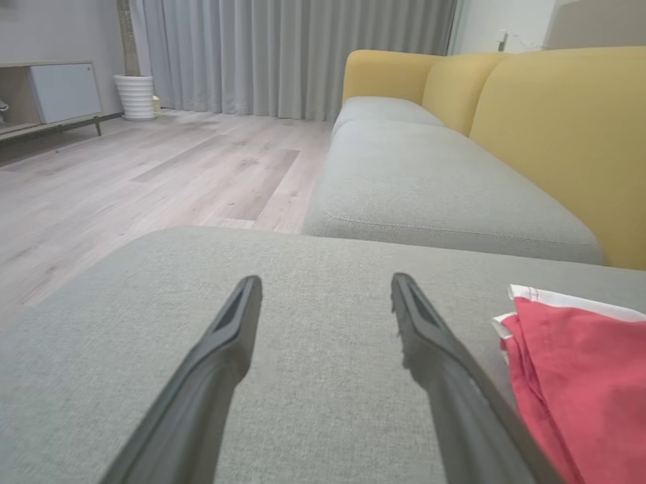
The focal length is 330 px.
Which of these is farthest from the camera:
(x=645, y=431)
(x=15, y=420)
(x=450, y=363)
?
(x=15, y=420)

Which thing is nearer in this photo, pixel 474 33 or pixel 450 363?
pixel 450 363

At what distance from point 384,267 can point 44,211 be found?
150.7 centimetres

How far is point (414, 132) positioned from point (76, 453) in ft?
4.108

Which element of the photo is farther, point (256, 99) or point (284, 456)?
point (256, 99)

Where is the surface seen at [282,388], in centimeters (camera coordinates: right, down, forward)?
(-2.9, 10.2, 22.5)

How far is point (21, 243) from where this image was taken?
3.512 feet

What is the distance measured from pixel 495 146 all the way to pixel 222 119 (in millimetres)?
2816

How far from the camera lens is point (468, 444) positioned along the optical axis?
0.195 ft

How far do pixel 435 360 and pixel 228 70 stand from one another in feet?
13.192

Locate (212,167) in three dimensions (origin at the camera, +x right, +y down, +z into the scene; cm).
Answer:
(-63.9, -43.5, 192.6)

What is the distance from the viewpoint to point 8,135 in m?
1.713

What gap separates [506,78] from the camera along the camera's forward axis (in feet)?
3.917

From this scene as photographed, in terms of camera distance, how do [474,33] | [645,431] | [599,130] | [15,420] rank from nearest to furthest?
[645,431] < [15,420] < [599,130] < [474,33]

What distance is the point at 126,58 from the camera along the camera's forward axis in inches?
112.46

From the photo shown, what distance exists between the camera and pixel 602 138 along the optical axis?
0.684 meters

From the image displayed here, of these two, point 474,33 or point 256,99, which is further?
point 256,99

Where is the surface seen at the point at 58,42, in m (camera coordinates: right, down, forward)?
(-1.903, -1.442, 2.329)

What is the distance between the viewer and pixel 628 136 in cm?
61.7

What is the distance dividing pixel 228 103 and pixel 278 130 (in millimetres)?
1032

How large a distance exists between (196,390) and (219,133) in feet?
9.689

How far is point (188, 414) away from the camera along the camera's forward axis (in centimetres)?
5.9

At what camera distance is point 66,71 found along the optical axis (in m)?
2.022
